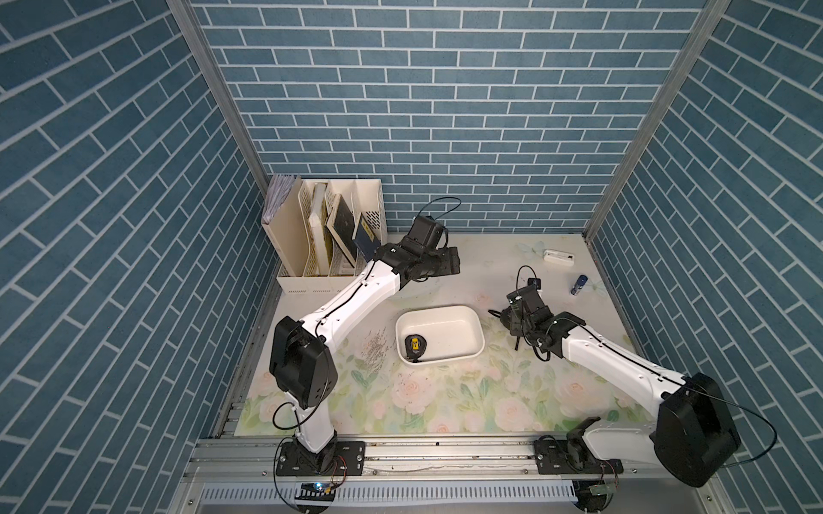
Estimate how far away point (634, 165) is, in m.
1.00
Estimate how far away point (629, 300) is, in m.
1.04
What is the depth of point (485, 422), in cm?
81.0
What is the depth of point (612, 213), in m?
1.14
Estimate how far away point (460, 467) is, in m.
0.74
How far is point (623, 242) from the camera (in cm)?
107.0
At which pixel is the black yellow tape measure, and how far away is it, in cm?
(415, 344), 90.5 cm
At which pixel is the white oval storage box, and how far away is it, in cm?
(452, 333), 96.2 cm
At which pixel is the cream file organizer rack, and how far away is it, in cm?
(322, 235), 93.3 cm
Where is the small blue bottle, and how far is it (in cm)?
(582, 279), 98.8 cm
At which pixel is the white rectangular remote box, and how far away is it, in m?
(562, 257), 1.138 m
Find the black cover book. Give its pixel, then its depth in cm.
(341, 225), 101.0 cm
